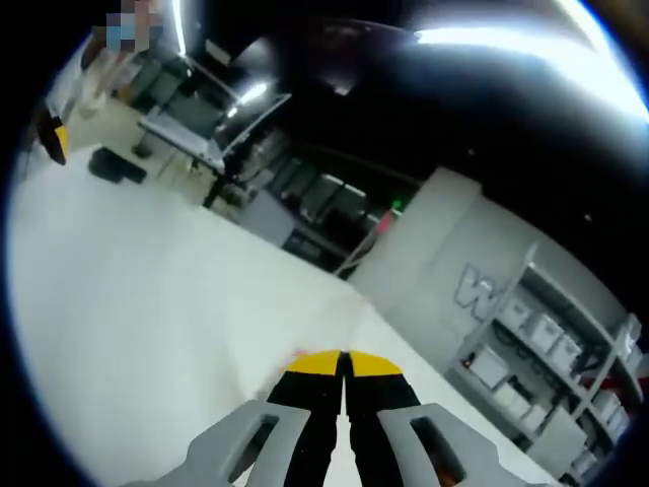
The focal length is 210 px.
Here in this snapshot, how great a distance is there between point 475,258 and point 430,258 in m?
0.742

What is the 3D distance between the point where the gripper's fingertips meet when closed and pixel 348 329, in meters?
0.458

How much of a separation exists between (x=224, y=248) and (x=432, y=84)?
2.941m

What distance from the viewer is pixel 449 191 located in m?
3.152

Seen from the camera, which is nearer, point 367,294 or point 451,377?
point 451,377

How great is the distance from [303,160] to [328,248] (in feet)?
9.592

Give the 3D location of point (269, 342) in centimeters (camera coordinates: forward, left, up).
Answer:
(28.6, 10.1, -13.6)

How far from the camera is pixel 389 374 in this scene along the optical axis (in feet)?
0.272

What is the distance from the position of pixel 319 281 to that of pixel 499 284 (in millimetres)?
3116

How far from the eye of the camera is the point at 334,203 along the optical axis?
13.820ft

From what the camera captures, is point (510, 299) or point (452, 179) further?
point (452, 179)

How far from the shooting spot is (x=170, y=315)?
182 mm

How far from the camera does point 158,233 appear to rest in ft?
0.879

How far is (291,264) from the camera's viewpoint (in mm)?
714

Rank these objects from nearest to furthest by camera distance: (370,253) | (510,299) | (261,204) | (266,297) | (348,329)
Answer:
1. (266,297)
2. (348,329)
3. (510,299)
4. (261,204)
5. (370,253)

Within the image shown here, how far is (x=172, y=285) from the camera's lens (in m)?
0.220

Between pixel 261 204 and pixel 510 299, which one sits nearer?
pixel 510 299

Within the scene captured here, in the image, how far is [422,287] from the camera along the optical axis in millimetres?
3065

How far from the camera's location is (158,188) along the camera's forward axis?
37.5cm

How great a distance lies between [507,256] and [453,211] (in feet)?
3.827

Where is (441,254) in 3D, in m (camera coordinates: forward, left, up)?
(3.050, -1.627, -0.047)

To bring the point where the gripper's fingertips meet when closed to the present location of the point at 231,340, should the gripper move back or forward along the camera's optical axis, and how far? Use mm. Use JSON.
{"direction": "forward", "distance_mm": 105}

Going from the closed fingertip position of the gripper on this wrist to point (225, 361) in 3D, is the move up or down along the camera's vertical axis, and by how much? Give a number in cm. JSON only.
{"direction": "down", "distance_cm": 7.0}

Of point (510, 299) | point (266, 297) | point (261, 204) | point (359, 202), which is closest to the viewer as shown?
point (266, 297)

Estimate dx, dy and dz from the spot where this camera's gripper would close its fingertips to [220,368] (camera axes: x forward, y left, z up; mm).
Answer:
(52, 138, -72)

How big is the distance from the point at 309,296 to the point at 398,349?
392mm

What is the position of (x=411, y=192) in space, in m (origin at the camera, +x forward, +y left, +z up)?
(3.600, -1.338, 1.065)
